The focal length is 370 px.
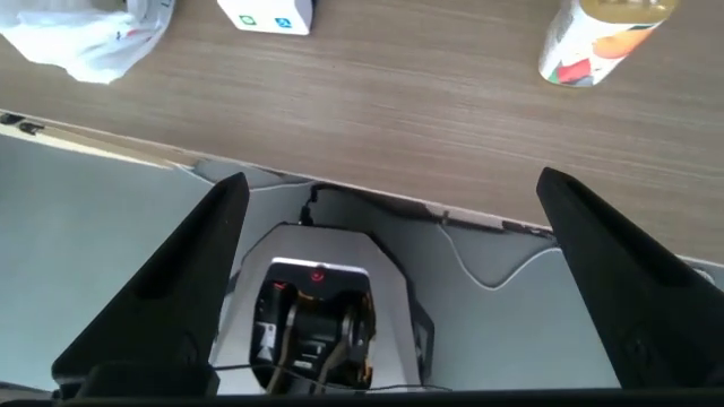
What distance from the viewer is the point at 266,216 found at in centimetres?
109.7

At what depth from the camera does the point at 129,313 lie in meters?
0.073
